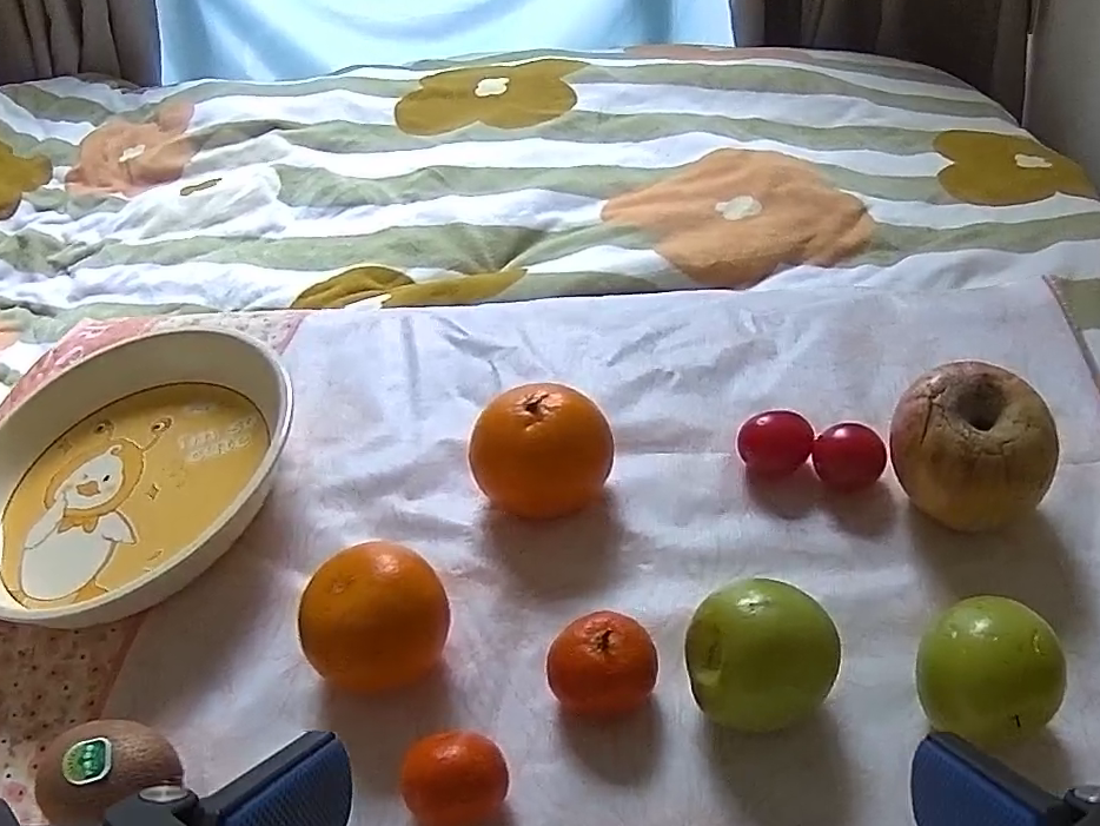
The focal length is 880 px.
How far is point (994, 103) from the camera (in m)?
1.171
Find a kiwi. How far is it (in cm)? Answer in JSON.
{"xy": [93, 762], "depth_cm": 26.1}
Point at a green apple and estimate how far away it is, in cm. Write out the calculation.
Pixel: (761, 645)
Edges: (763, 577), (763, 732)
Apparent size = 732 - 577 = 155 px
Actual size ~ 5.2 cm
Distance from the camera = focal length * actual size / apparent size = 880 * 5.2 / 155 = 29.5 cm
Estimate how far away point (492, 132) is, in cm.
103.8
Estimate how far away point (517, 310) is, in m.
0.479
